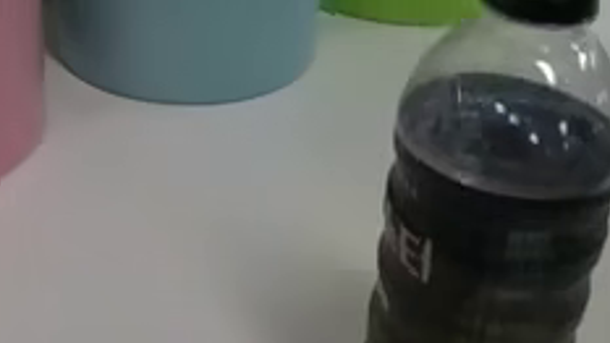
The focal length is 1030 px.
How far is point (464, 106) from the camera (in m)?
0.284
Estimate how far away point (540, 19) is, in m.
0.268
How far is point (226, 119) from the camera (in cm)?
53.8
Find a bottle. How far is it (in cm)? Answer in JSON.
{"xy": [509, 161], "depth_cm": 27.9}
